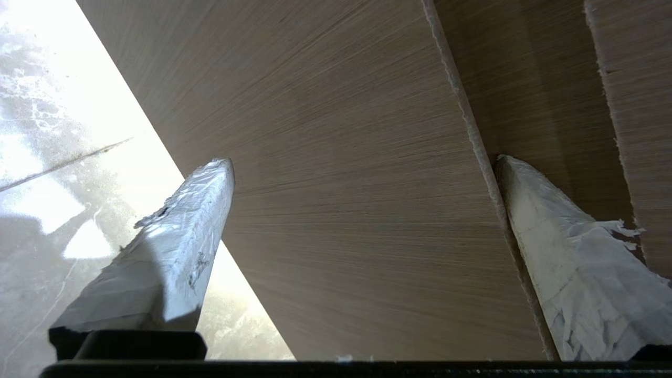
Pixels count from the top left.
Quick one: depth of the drawer seen at (340, 157)?

approximately 145 mm

depth from camera for pixel (266, 34)

approximately 137 mm

How far off is pixel (403, 104) from whoever took this picture?

approximately 113 mm

